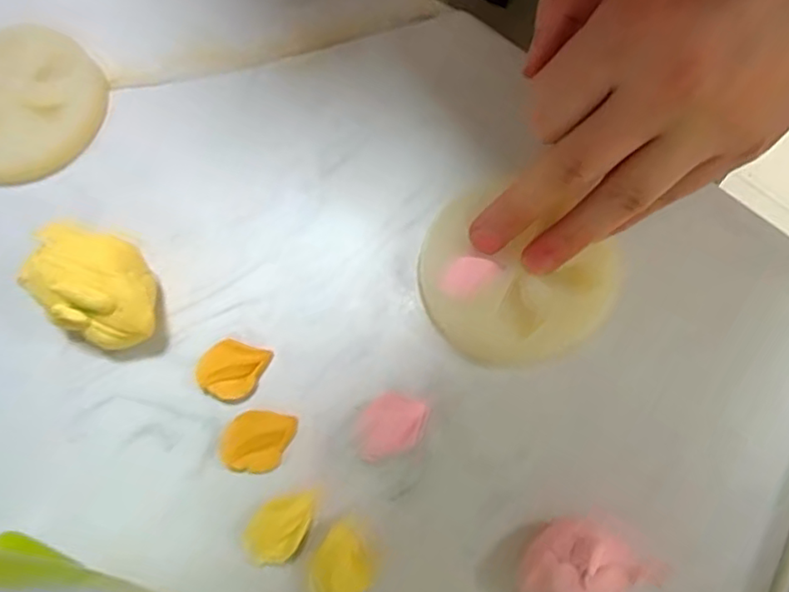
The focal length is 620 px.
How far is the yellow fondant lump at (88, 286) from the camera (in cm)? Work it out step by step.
Edge pixels: (18, 282), (158, 283)
Real size ≈ 5.7 cm
Size in pixels = sqrt((158 - 18)^2 + (283 - 282)^2) = 140 px
Distance from the camera = focal length * real size / size in pixels = 620 * 5.7 / 140 = 25.2 cm
